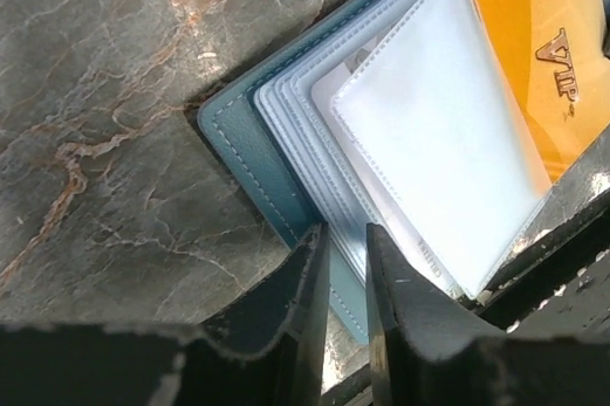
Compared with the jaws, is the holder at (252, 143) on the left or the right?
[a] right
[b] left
[b]
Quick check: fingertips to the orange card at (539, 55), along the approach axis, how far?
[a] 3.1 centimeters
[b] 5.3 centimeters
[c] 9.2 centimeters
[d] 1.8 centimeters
[b]
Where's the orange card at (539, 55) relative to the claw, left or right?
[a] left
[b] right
[b]
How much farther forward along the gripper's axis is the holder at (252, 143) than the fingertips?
0.8 centimeters
